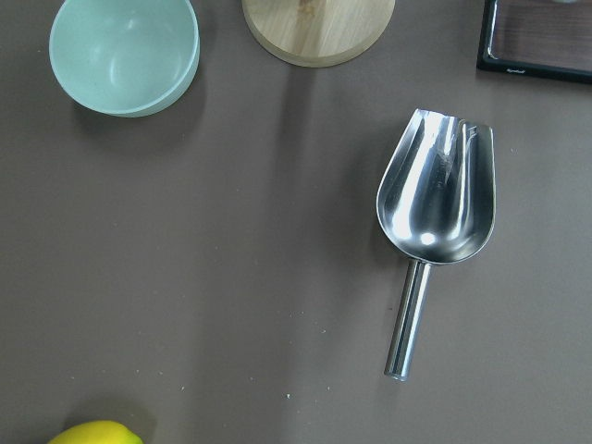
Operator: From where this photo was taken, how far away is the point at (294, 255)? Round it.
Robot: 40 cm
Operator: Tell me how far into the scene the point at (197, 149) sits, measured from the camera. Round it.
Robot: 42 cm
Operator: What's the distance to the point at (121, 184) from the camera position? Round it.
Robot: 42 cm
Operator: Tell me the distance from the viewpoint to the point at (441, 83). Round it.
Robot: 41 cm
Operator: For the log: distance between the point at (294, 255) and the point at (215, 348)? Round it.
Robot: 11 cm
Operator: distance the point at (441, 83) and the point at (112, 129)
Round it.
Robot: 32 cm
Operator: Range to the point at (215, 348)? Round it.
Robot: 39 cm
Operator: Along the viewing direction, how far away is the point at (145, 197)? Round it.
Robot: 42 cm
